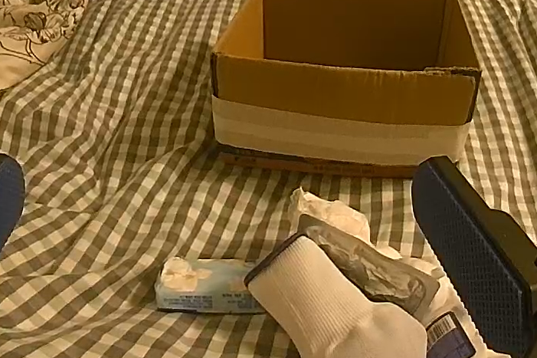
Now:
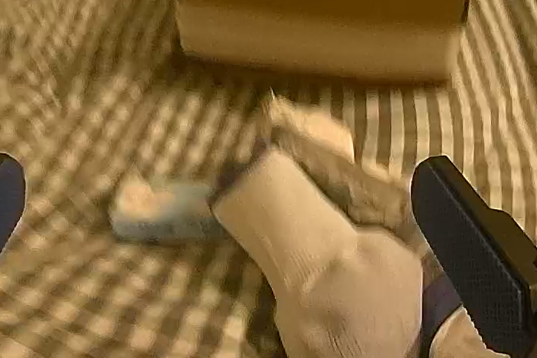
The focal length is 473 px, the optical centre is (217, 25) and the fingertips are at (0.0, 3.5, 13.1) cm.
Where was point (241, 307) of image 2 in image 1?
out of view
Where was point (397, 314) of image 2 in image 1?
out of view
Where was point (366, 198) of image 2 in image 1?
[380, 276]
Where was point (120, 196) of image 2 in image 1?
[162, 272]
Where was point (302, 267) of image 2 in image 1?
[326, 334]
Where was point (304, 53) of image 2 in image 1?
[326, 146]
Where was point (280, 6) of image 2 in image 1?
[307, 105]
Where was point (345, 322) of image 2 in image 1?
out of view
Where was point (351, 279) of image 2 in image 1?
[367, 344]
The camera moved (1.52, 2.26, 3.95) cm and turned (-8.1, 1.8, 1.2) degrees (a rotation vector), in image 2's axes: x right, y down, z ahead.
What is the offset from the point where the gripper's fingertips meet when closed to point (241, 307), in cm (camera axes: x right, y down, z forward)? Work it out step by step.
Same point in image 1: out of view, so can't triangulate
Depth ≈ 19.5 cm
Right of the camera ≈ 1.2 cm
Down from the camera ≈ 13.3 cm
From the fingertips = (right, down, depth) − fingertips = (1.2, 13.3, 19.5) − (0.0, 3.5, 13.1) = (1.2, 9.8, 6.4) cm
Between the fingers? no
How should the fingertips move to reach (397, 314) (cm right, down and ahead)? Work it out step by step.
Same point in image 1: out of view, so can't triangulate
Depth ≈ 15.9 cm
Right of the camera ≈ 7.5 cm
Down from the camera ≈ 12.0 cm
From the fingertips = (right, down, depth) − fingertips = (7.5, 12.0, 15.9) − (0.0, 3.5, 13.1) = (7.5, 8.5, 2.8) cm
Between the fingers? no
